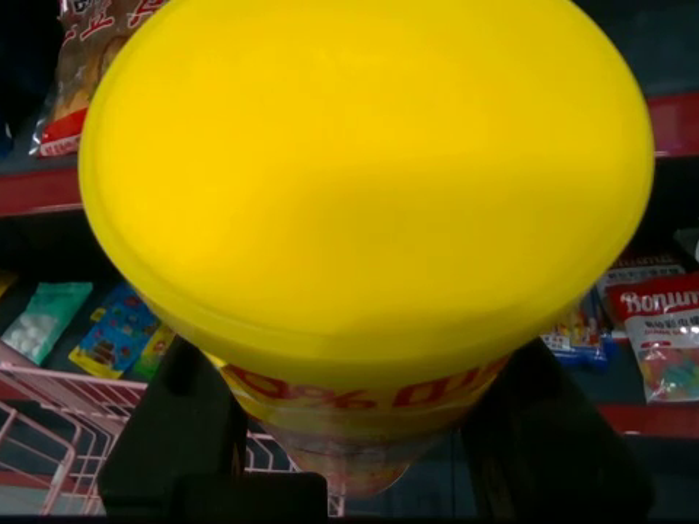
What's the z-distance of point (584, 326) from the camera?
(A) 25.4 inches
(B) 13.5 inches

A

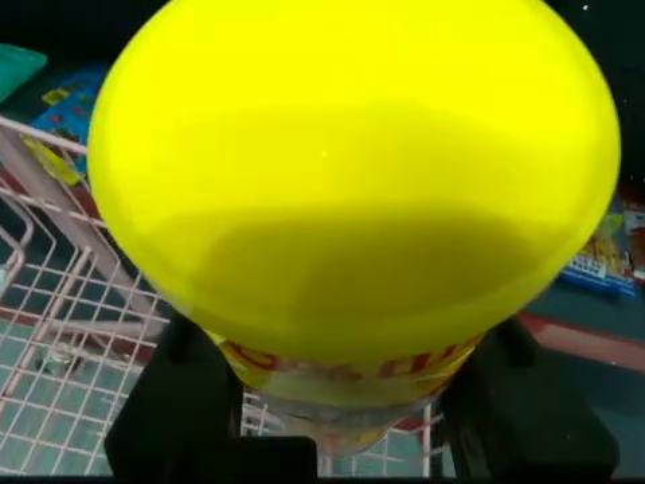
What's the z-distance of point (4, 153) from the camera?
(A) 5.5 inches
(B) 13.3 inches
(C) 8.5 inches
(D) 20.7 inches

B

